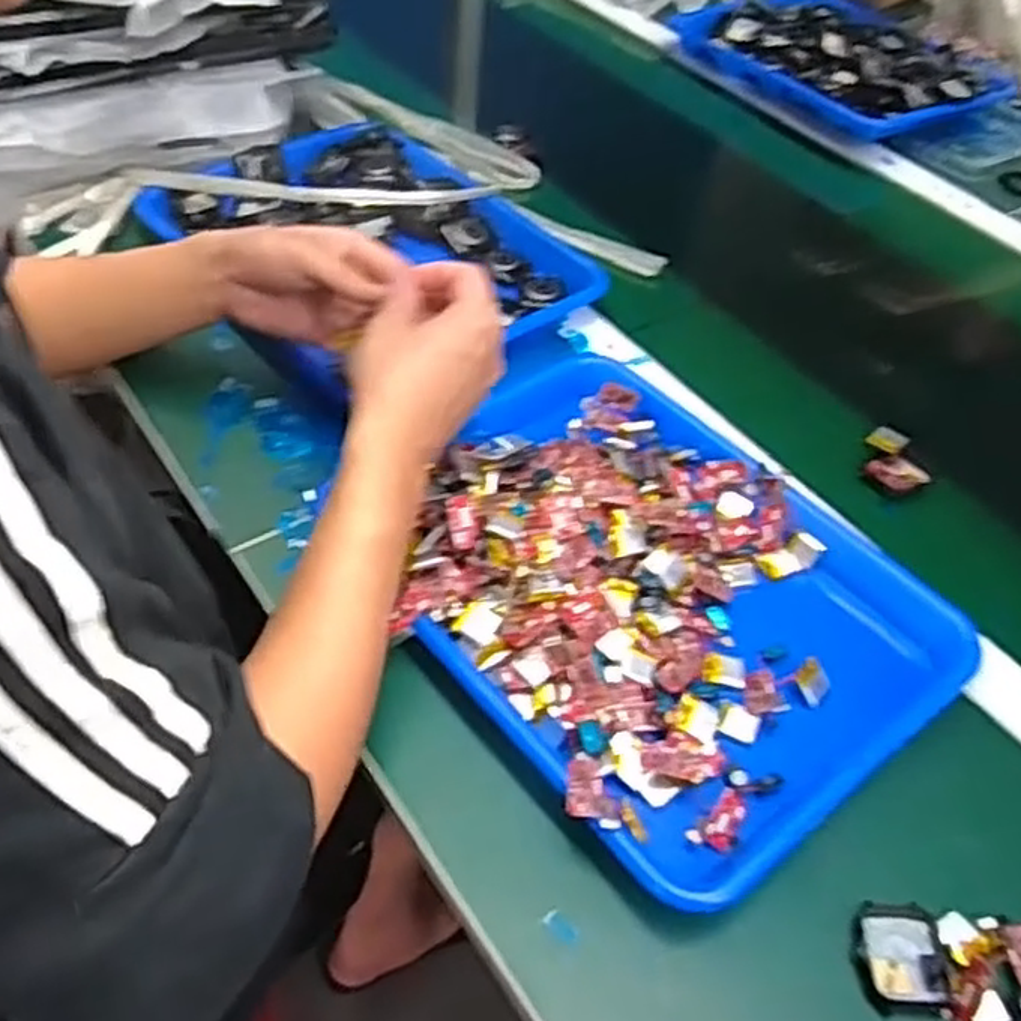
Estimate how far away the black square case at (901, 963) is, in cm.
46.0
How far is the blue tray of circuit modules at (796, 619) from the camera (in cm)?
58.5
